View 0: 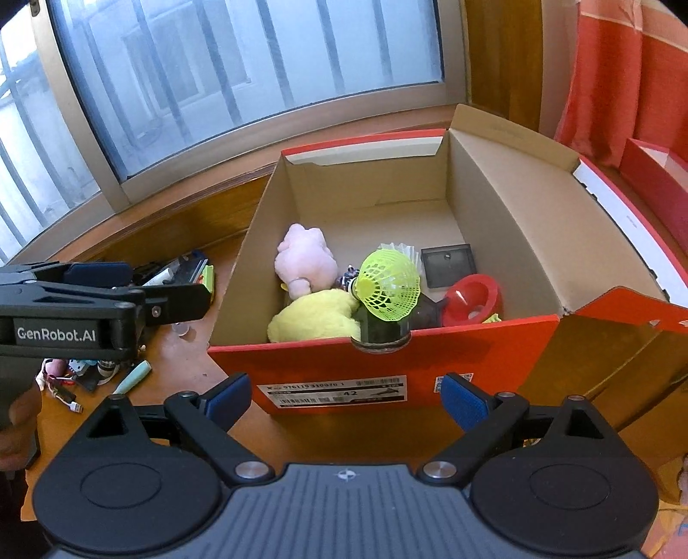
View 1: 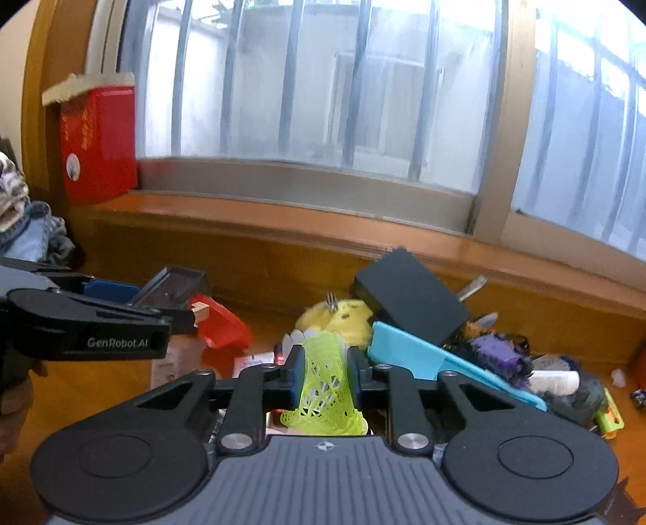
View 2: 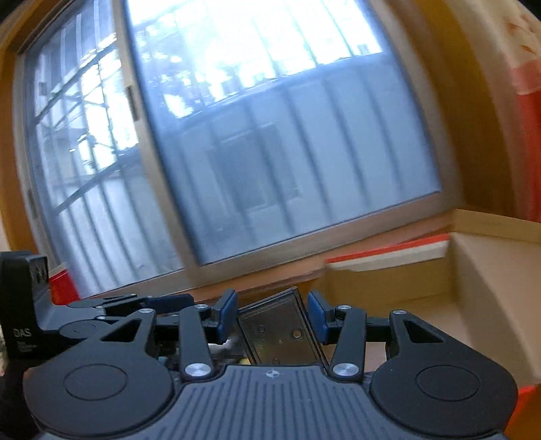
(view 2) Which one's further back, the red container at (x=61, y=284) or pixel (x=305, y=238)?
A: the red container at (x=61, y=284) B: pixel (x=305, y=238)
A

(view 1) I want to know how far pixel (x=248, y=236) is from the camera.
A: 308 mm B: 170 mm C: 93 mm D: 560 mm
A

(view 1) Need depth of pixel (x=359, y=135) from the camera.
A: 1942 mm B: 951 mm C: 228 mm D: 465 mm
D

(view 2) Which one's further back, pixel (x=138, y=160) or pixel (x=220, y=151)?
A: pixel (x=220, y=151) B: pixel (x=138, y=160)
B

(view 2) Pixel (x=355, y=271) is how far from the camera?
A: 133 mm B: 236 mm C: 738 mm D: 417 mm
D

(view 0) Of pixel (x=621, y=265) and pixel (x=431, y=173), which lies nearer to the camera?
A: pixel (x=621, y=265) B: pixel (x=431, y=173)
A

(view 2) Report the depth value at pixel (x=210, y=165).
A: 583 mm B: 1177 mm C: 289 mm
A

